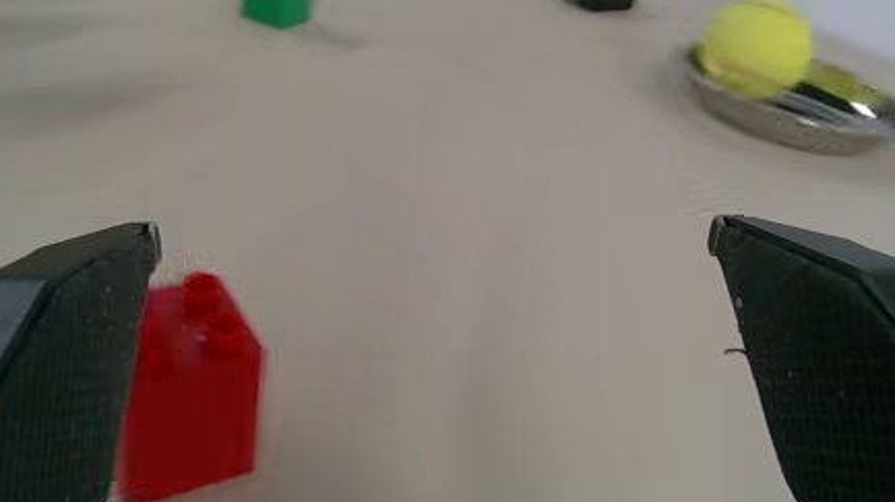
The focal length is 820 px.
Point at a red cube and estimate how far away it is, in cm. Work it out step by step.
Location: (191, 426)
Endpoints: (185, 490), (203, 272)
Apparent span = sqrt((203 - 185)^2 + (490 - 272)^2) = 219 px
True span: about 5.1 cm
Depth = focal length * true span / apparent span = 820 * 5.1 / 219 = 19.1 cm
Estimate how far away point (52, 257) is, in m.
0.084
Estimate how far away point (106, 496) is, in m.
0.085
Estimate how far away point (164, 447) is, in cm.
18.2
